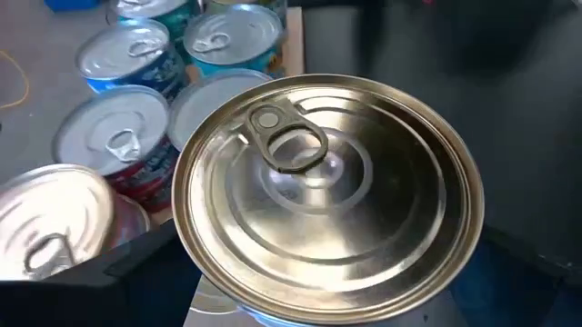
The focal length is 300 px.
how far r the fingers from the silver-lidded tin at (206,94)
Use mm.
The silver-lidded tin at (206,94) lies roughly 146 millimeters from the fingertips.
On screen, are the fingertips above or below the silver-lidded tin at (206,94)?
The fingertips appear below the silver-lidded tin at (206,94) in the picture.
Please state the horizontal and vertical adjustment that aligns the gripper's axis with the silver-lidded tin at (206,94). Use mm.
The alignment correction needed for the silver-lidded tin at (206,94) in gripper coordinates is 74 millimeters to the left and 31 millimeters up.
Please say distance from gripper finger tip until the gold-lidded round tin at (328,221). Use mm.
From the fingertips, the distance to the gold-lidded round tin at (328,221) comes to 27 millimeters.
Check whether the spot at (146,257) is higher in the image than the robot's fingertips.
No.
